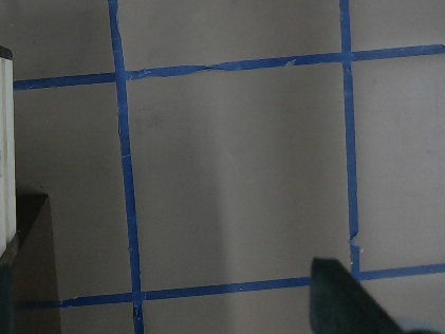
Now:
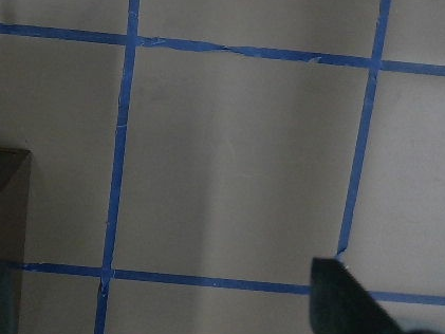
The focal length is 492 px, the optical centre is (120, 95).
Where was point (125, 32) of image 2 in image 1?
[113, 69]
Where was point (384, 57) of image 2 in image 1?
[353, 49]
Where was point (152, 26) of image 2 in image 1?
[137, 60]
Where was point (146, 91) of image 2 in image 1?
[143, 119]
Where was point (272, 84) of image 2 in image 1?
[256, 92]
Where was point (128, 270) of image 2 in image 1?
[157, 290]
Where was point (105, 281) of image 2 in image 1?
[137, 305]
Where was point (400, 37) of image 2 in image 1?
[363, 28]
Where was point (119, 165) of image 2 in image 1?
[131, 192]
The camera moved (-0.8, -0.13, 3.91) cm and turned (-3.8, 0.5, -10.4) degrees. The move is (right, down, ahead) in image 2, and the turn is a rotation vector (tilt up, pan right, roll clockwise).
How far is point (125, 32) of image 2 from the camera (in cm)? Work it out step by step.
Same point in image 1: (113, 69)
Lens distortion: small
Corrected for the turn = (113, 69) rotated by (3.8, -0.5, 10.4) degrees = (116, 35)
Shift in x = 116 - 125 = -9 px, too small to triangulate
Estimated depth ≈ 47.0 cm
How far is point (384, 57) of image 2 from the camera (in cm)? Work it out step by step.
Same point in image 1: (353, 49)
Lens distortion: small
Corrected for the turn = (353, 49) rotated by (3.8, -0.5, 10.4) degrees = (356, 59)
Shift in x = 356 - 384 = -28 px
Pixels from centre = 356 - 120 = 236 px
Depth = (focal length · move right - pixels from centre · move ahead) / shift = (492 · (-0.8) - 236 · 3.91) / (-28) = (-393.6 - 922.76) / (-28) = -1316.36 / (-28) = 47.0 cm
